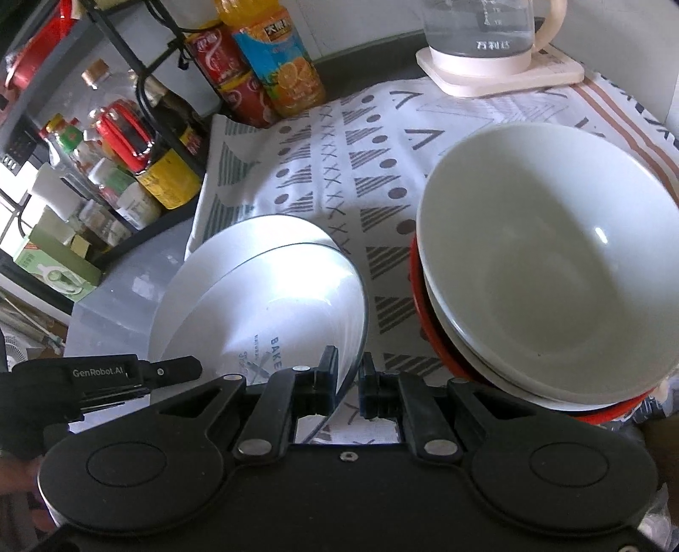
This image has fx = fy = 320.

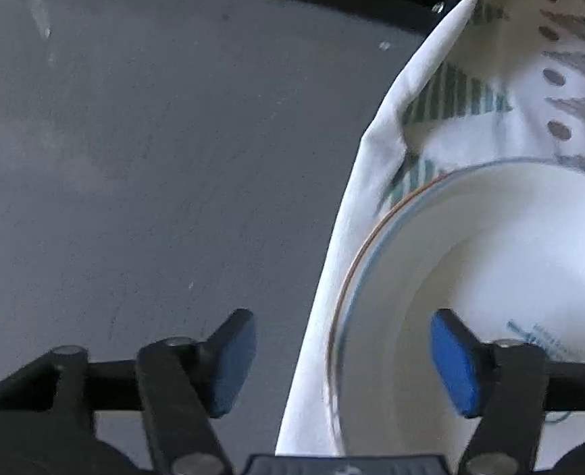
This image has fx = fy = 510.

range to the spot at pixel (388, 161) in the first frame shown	0.305 meters
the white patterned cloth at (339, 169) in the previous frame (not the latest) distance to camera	0.322 meters
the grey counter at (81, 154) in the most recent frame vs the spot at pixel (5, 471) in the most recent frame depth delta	0.181 meters
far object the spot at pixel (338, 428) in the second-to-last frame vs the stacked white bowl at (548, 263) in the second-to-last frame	The spot at pixel (338, 428) in the second-to-last frame
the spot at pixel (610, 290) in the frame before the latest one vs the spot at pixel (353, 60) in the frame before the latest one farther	The spot at pixel (353, 60) in the frame before the latest one
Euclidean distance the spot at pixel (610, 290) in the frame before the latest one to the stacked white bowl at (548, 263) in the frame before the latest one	0.047 meters
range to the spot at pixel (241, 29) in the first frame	0.284 meters
